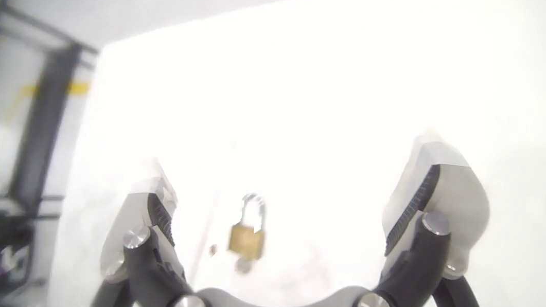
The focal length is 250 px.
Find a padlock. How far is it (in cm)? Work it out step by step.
Pixel: (246, 239)
Opposite edges: (244, 257), (254, 193)
Apparent size = sqrt((254 - 244)^2 + (257 - 193)^2) = 65 px
True size: about 8.0 cm
Distance from the camera = focal length * true size / apparent size = 250 * 8.0 / 65 = 30.8 cm
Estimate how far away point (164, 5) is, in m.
1.602
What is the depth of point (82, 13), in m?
2.172
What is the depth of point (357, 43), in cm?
29.0
